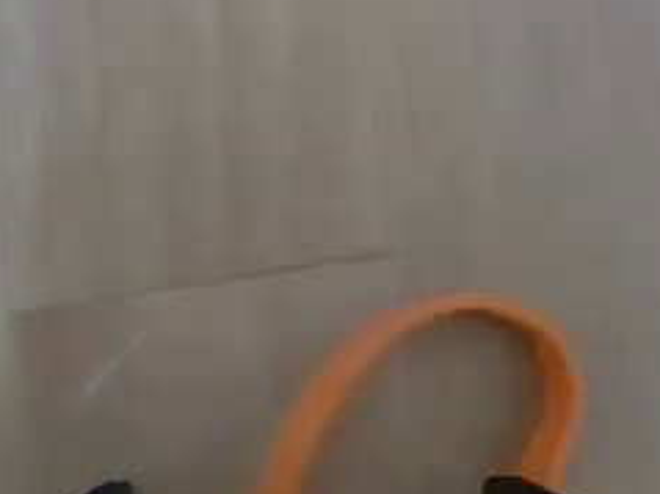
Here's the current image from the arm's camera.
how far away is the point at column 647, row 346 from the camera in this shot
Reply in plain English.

Somewhere near 124 millimetres.

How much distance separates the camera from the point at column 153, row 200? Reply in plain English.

Roughly 109 millimetres from the viewpoint.

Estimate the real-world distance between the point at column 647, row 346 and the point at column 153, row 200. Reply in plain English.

Estimated: 68 millimetres.

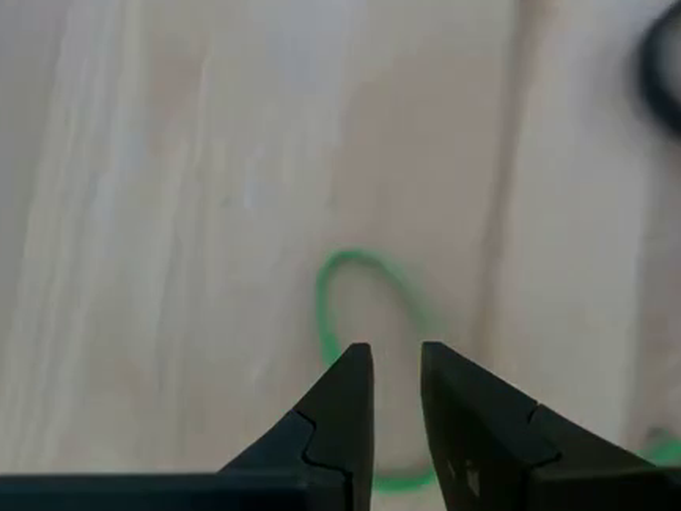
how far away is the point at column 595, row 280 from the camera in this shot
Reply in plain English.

Somewhere near 149 millimetres.

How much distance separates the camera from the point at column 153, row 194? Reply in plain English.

Roughly 155 millimetres from the viewpoint.

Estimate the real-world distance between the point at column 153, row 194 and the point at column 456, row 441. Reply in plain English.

Estimated: 116 millimetres.

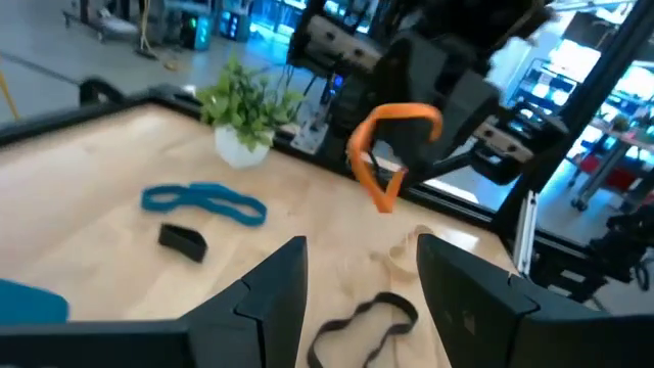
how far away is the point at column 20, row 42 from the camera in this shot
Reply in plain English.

Somewhere near 2806 millimetres.

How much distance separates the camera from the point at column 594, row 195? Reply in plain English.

Roughly 3822 millimetres from the viewpoint.

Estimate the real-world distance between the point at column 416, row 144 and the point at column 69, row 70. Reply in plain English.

Estimated: 3439 millimetres.

